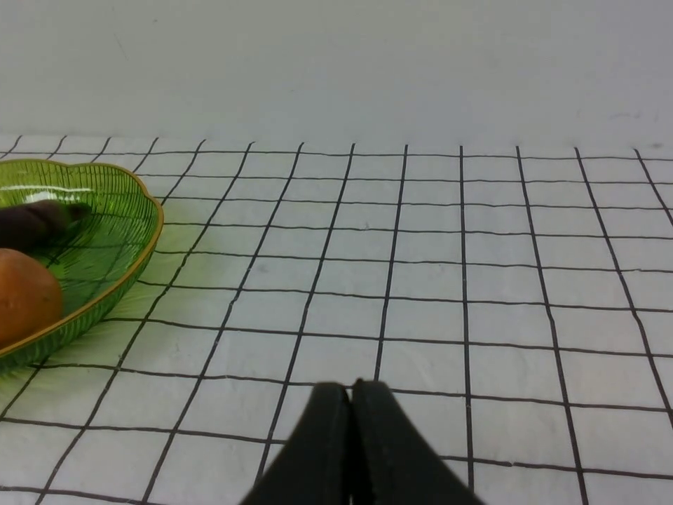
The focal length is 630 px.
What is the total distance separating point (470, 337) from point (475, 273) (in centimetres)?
6.2

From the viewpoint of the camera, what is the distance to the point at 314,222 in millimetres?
482

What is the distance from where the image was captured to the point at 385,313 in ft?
1.279

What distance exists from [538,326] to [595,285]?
0.055 m

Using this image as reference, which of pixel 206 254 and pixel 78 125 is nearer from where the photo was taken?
pixel 206 254

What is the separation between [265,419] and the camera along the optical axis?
0.325m

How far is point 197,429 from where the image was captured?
0.323 meters

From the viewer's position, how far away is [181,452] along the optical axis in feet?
1.025

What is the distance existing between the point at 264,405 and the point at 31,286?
14.7 cm

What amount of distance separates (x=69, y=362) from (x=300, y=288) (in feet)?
0.478

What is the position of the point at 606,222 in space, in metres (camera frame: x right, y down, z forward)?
(0.189, -0.021, 0.451)

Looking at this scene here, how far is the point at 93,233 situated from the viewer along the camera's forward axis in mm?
464

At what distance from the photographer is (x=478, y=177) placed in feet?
1.699

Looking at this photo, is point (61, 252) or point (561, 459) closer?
point (561, 459)

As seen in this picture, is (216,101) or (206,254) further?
(216,101)

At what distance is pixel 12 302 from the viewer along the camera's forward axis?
1.118ft

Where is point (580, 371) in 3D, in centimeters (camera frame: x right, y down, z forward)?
(12.8, 6.2, 33.5)
